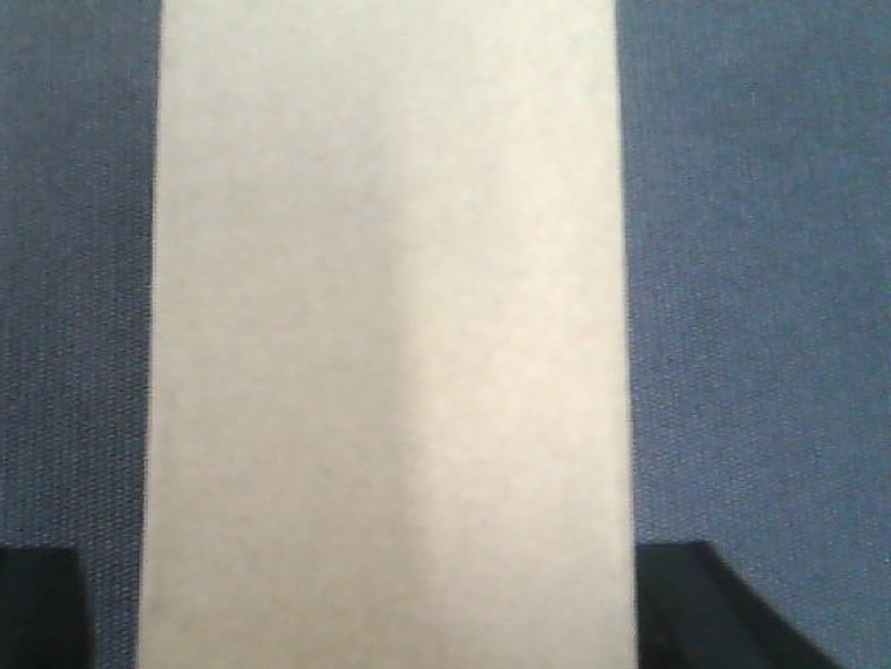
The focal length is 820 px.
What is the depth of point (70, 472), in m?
0.229
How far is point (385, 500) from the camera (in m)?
0.080
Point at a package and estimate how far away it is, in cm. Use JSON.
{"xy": [384, 334], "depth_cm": 8.4}
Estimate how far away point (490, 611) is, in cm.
7.9
